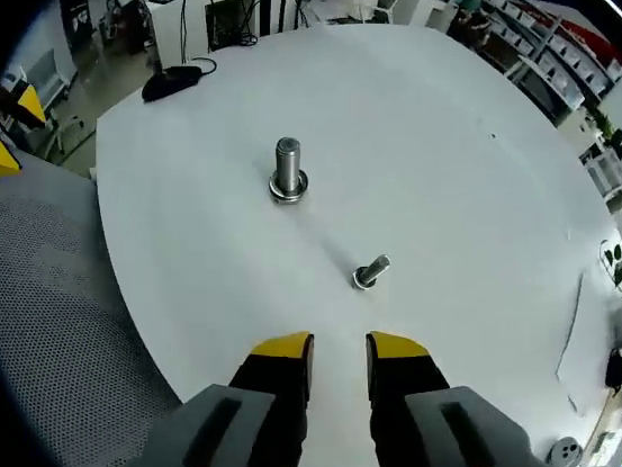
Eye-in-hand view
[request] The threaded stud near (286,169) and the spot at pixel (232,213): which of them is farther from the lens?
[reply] spot at pixel (232,213)
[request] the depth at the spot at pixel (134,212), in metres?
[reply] 0.209
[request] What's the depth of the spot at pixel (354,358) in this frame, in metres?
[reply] 0.175
